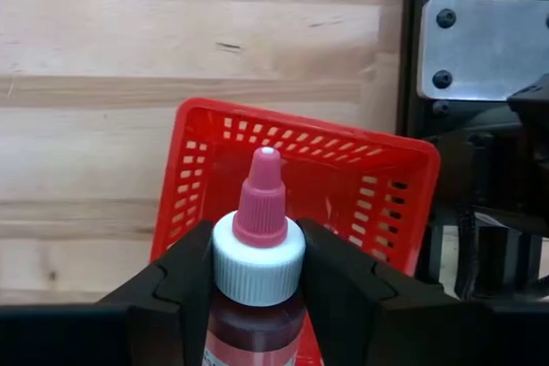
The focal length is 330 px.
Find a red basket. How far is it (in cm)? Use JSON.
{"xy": [354, 193], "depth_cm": 19.6}
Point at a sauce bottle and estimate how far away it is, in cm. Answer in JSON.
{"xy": [257, 254], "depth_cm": 9.0}
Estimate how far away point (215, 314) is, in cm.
9.4
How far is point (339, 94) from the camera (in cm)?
19.6
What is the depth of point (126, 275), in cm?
20.6
